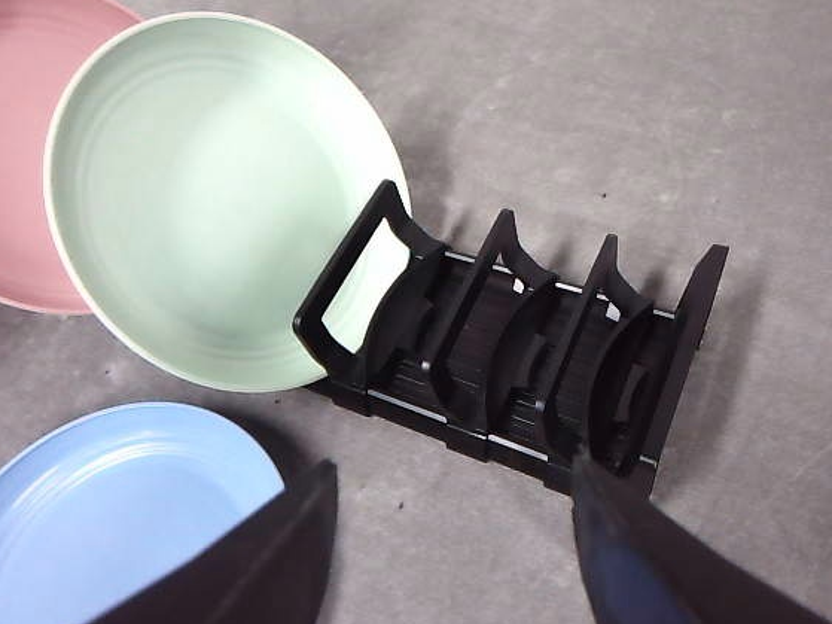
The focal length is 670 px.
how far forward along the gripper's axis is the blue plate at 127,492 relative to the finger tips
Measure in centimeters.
around 21.3 cm
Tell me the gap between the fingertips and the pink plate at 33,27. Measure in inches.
around 17.2 in
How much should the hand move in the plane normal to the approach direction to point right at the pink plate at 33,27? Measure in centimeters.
left 25.5 cm, up 9.0 cm
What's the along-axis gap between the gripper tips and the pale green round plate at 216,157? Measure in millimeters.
around 273 mm
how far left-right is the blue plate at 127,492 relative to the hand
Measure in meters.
left 0.181 m
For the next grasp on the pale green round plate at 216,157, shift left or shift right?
left
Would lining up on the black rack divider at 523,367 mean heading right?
yes
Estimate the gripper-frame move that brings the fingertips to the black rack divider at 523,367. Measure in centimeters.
right 3.9 cm, down 8.7 cm, forward 23.2 cm
